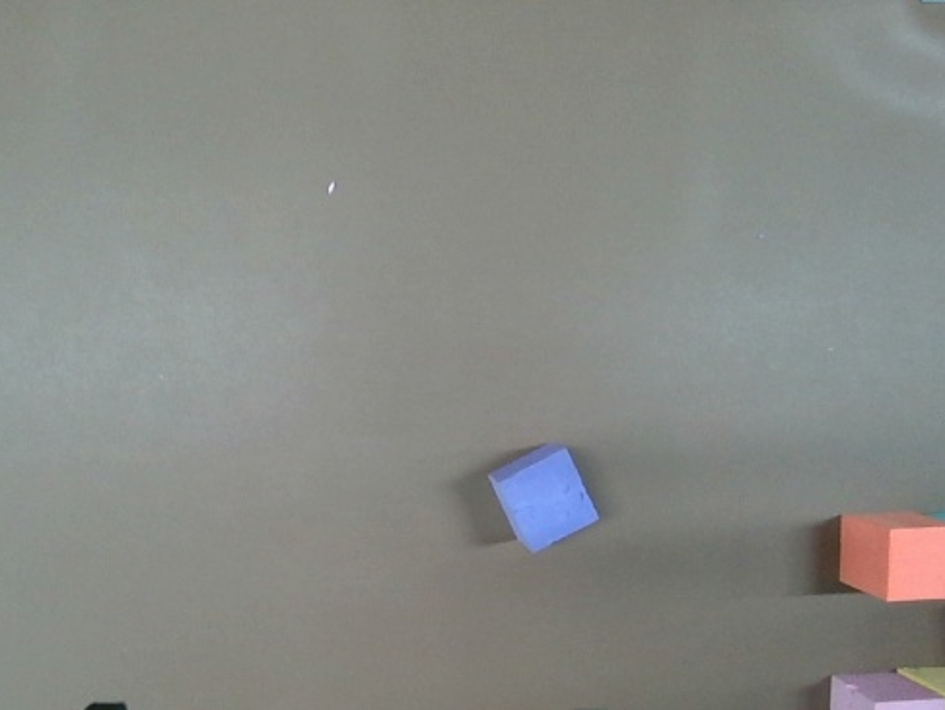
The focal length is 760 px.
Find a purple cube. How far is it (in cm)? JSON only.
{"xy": [541, 491], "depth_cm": 58.0}
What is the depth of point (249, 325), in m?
0.622
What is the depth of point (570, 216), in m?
0.620
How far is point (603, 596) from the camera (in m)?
0.650
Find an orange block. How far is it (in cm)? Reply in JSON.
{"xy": [901, 555], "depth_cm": 58.2}
